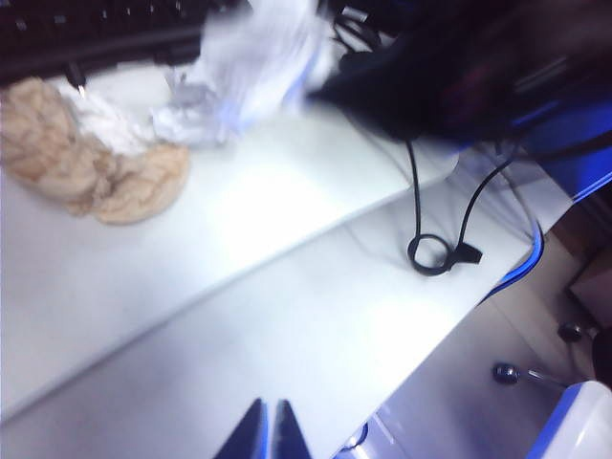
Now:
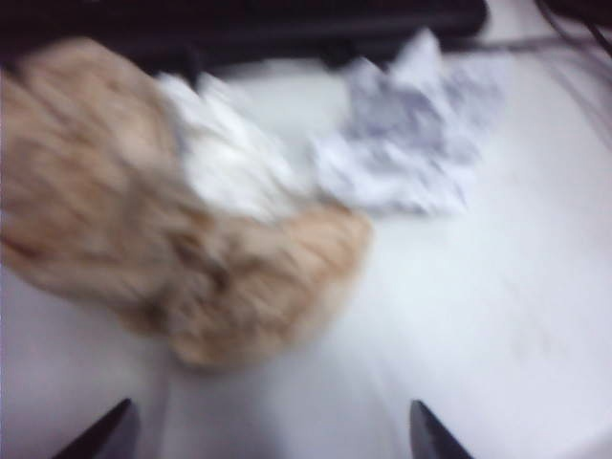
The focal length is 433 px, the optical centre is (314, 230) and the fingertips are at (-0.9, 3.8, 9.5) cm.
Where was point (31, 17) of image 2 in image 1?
out of view
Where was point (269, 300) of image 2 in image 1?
[140, 191]
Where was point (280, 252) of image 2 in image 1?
[143, 169]
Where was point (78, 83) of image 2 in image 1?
[32, 100]
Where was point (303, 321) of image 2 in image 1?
[159, 200]
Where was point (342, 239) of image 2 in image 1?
[174, 160]
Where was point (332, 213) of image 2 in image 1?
[167, 148]
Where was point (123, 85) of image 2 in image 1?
[48, 97]
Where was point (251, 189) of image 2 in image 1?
[120, 140]
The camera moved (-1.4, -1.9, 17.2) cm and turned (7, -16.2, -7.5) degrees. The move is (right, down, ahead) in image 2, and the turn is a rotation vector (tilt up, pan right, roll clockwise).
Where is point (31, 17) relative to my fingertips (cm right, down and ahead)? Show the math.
Match in image 1: out of view, so can't triangulate
Depth ≈ 16.4 cm
Right of the camera = (x - centre x) × depth / focal length = (31 - 314) × 16.4 / 433 = -10.7 cm
Down from the camera = (y - centre y) × depth / focal length = (17 - 230) × 16.4 / 433 = -8.1 cm
From the fingertips = (right, down, depth) - fingertips = (-10.7, -8.1, 16.4) - (-0.9, 3.8, 9.5) = (-9.8, -11.9, 6.9) cm
Would closing now pinch that exact spot? no
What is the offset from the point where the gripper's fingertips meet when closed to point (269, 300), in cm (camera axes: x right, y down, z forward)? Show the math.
Match in image 1: (140, 191)
Lens distortion: small
Corrected for the turn = (140, 191) rotated by (-7, 16.2, 7.5) degrees = (274, 232)
Disparity in y = 232 - 300 = -68 px
Pixels from centre = 232 - 230 = 2 px
Depth = (focal length × move down - pixels from centre × move ahead) / disparity = (433 × (-1.9) - 2 × 17.2) / (-68) = (-822.7 - 34.4) / (-68) = -857.1 / (-68) = 12.6 cm
Right of the camera = (x - centre x) × depth / focal length = (269 - 314) × 12.6 / 433 = -1.3 cm
Down from the camera = (y - centre y) × depth / focal length = (300 - 230) × 12.6 / 433 = 2.0 cm
From the fingertips = (right, down, depth) - fingertips = (-1.3, 2.0, 12.6) - (-0.9, 3.8, 9.5) = (-0.4, -1.8, 3.1) cm
Would closing now pinch that exact spot? no
